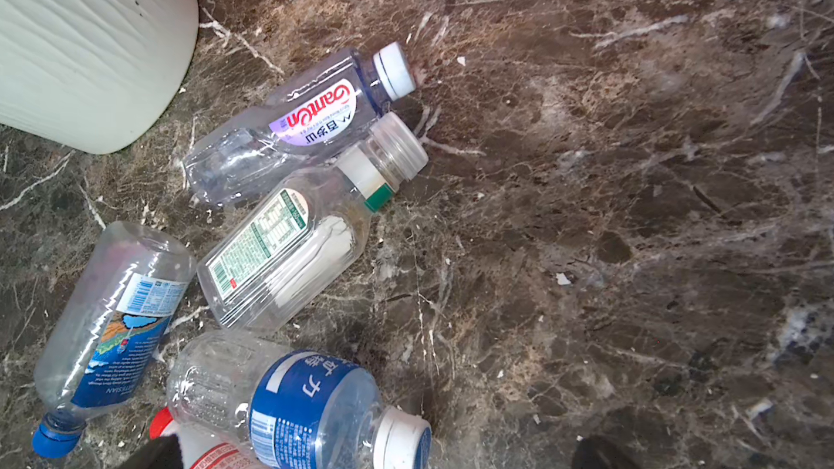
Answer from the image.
(1) If the blue-capped bottle at pixel 108,319 had been mistakenly moved to exactly where the green-labelled bottle at pixel 286,253 is, which way would it need to go back in the image, left or right?
Solution: left
(2) Turn the picture a quarter turn counterclockwise: would the blue-capped bottle at pixel 108,319 be above or below the green-labelled bottle at pixel 286,253?
Solution: below
